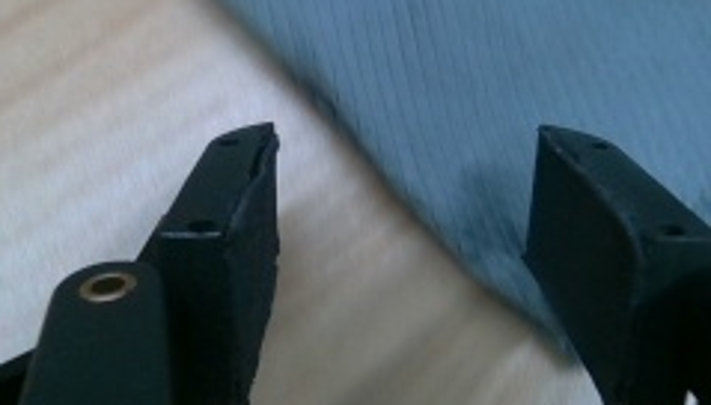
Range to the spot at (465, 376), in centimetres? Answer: 10.9 centimetres
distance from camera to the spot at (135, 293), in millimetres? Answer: 67 millimetres
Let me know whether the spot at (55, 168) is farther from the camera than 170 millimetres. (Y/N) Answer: N
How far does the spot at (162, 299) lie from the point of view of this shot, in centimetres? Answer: 6.7 centimetres
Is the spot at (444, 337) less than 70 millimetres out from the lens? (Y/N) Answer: N
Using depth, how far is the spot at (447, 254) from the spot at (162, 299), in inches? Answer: 2.3 inches
